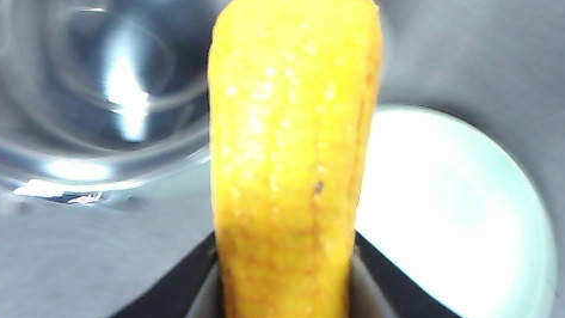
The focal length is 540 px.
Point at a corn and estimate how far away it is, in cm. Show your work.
Location: (295, 177)
Edges: (212, 197), (358, 197)
Size in pixels = 358 - 212 = 146 px
Actual size ~ 3.0 cm
Depth = focal length * actual size / size in pixels = 540 * 3.0 / 146 = 11.1 cm
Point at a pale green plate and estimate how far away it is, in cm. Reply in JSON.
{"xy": [454, 226], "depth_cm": 38.1}
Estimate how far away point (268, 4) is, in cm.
10.9
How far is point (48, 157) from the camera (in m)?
0.269
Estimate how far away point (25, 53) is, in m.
0.346
